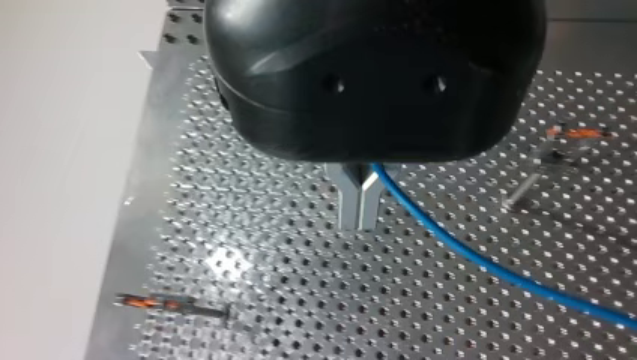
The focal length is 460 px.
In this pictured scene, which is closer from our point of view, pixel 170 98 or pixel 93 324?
pixel 93 324

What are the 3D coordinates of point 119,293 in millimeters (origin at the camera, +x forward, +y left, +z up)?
(473, 211, -103)

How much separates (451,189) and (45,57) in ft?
4.309

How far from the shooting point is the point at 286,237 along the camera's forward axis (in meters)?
0.466

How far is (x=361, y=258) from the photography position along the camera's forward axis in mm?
454

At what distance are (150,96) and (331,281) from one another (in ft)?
1.010

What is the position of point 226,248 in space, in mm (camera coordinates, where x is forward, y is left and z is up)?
(471, 101, -56)

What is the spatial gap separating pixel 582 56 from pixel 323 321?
39.8 centimetres

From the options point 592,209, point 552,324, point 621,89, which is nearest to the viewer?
point 552,324

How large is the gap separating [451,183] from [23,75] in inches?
52.61

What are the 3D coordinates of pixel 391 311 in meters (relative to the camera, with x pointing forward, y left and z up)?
(0.438, -0.065, -0.113)

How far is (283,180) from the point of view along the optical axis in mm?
486

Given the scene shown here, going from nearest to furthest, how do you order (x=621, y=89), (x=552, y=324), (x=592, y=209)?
(x=552, y=324) < (x=592, y=209) < (x=621, y=89)

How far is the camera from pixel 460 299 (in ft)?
1.415

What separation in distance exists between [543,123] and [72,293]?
550mm

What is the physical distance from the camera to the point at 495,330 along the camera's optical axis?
1.377ft

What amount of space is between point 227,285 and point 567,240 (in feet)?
1.094

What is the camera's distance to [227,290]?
0.461 m

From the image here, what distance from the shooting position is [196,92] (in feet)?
1.764

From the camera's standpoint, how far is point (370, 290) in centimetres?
44.6

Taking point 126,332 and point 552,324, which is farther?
point 126,332

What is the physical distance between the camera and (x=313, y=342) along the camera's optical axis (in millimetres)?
438
